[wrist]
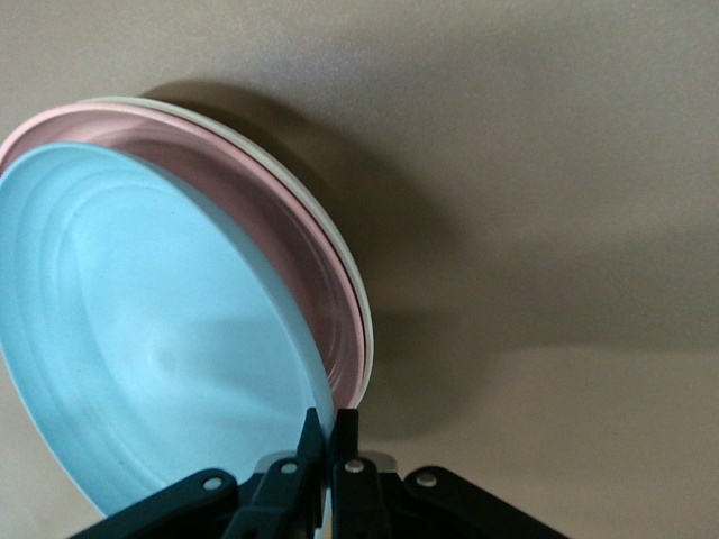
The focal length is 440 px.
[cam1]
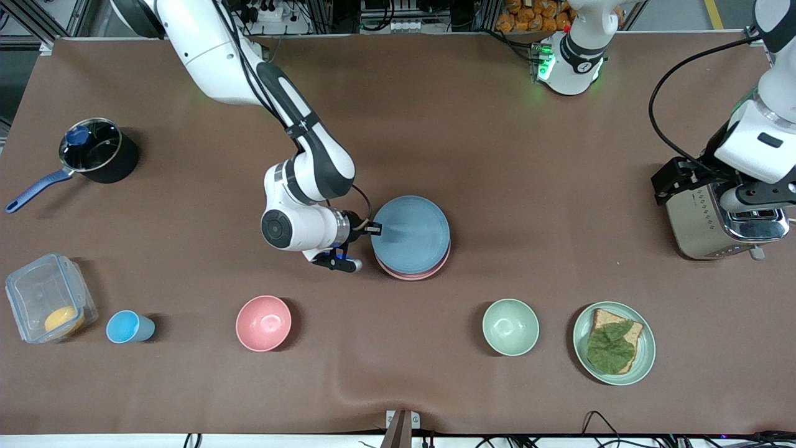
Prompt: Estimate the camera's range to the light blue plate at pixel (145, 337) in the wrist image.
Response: Around 18.9cm

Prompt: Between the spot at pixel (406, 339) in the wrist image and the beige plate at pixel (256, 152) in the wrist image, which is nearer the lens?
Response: The beige plate at pixel (256, 152) in the wrist image

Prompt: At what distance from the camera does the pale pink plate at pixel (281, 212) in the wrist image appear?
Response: Around 15.7cm

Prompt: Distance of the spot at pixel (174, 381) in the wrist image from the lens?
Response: Around 19.2cm

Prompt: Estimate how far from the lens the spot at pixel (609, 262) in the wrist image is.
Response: Around 16.0cm

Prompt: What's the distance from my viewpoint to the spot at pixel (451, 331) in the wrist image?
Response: Around 19.9cm

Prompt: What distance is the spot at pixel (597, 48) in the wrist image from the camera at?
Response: Around 13.0cm

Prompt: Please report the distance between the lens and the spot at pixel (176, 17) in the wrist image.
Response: Around 16.6cm

